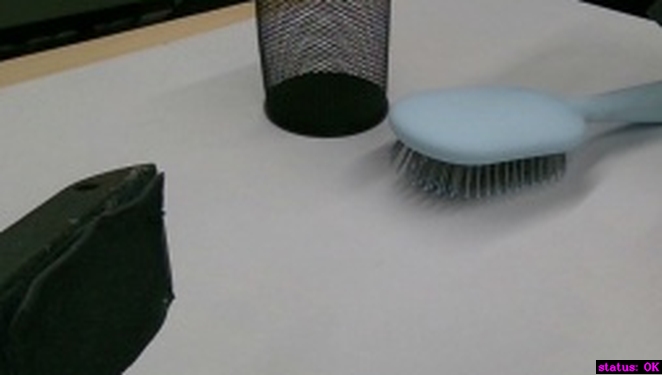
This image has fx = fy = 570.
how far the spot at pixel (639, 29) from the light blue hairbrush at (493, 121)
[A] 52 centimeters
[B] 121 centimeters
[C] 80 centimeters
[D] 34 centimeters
D
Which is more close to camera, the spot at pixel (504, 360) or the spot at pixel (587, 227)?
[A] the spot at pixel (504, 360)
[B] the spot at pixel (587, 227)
A
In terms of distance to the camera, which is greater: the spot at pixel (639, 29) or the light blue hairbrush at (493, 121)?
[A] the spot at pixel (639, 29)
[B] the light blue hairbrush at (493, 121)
A
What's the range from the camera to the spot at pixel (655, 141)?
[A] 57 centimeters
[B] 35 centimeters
B
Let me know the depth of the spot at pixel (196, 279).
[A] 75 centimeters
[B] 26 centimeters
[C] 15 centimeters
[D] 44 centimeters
B
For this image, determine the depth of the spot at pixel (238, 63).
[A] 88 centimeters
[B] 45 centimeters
B
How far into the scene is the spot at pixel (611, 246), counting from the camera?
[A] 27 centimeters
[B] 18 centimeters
A
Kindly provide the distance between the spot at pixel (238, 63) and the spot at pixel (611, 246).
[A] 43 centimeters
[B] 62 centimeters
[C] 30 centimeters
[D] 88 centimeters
C
